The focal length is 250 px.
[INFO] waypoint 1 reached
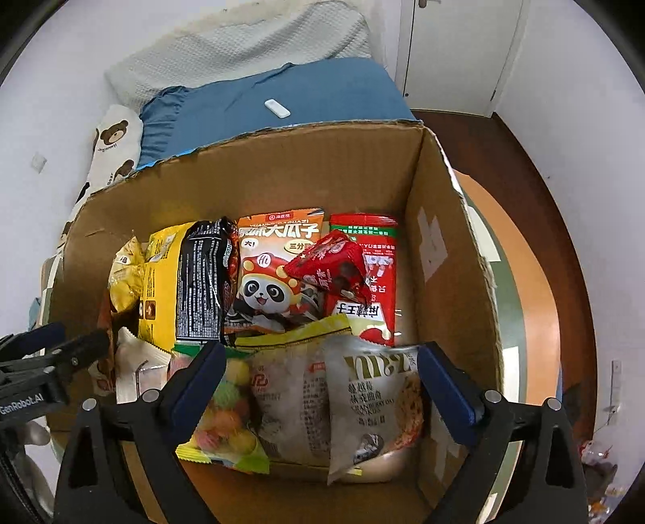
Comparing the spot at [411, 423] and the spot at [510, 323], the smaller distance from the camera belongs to the spot at [411, 423].
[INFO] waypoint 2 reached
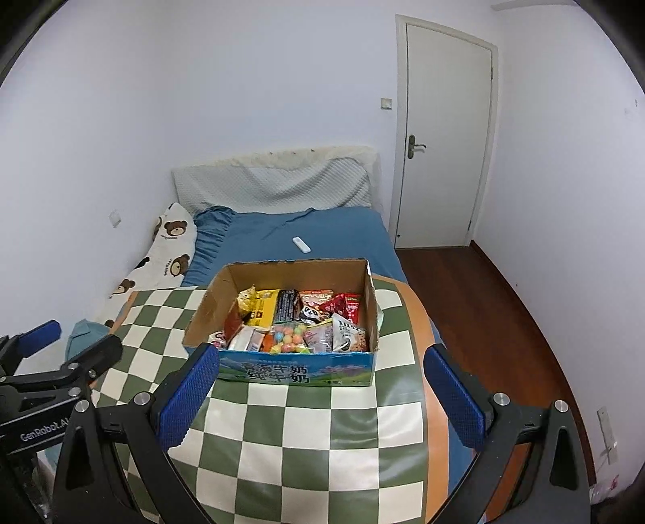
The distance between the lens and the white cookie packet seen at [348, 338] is 0.43 m.
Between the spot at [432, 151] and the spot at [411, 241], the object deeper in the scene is the spot at [411, 241].
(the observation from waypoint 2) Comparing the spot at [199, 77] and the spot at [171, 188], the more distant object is the spot at [171, 188].
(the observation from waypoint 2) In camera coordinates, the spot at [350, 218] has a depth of 1.64 m.
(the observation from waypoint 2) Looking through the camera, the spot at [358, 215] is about 1.67 m away.
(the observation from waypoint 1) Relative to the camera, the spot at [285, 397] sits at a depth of 0.14 m.
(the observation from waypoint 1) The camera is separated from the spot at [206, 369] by 0.09 m.
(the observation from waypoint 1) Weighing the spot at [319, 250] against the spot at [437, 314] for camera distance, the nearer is the spot at [437, 314].
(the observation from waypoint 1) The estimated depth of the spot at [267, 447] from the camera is 0.13 m.
